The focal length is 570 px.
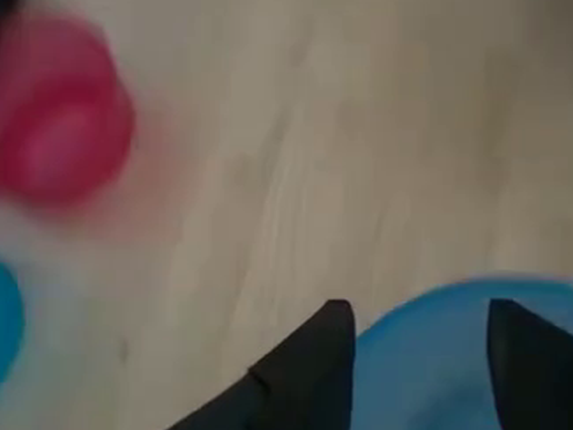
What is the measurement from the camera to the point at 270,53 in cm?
37.2

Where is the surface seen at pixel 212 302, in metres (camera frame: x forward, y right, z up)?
(0.318, -0.039, -0.047)

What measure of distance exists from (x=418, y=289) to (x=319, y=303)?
0.173 ft

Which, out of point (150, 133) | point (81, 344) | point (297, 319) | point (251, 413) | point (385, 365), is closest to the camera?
point (251, 413)

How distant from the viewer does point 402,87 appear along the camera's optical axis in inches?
13.39

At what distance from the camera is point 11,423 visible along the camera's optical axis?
0.319 metres

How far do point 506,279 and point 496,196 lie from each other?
49 millimetres

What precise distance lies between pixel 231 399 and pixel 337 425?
0.020 metres

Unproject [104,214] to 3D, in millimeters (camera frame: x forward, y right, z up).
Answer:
(356, -105, 0)

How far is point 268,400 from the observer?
6.6cm

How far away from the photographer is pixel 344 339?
86 mm

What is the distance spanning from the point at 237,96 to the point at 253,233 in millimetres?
94

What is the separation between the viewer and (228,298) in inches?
12.45

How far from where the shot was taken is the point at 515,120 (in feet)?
1.028

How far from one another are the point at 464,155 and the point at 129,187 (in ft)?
0.651

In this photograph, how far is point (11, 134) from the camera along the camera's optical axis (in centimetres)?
37.1

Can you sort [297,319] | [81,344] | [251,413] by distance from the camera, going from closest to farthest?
[251,413] < [297,319] < [81,344]

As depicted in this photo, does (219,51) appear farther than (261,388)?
Yes

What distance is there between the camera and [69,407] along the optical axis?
315 millimetres

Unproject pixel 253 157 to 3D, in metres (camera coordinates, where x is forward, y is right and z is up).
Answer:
(0.346, -0.018, 0.034)

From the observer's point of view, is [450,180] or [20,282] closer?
[450,180]

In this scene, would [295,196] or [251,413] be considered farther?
[295,196]

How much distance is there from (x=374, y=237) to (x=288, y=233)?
49 mm
